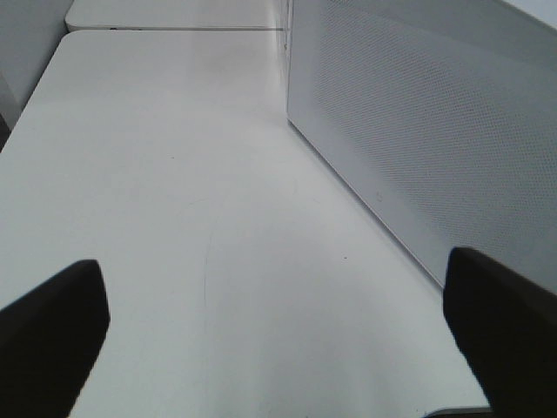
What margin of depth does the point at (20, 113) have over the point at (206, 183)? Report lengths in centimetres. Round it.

8

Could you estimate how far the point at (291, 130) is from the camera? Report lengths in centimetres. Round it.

54

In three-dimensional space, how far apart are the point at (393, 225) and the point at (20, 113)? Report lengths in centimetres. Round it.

49

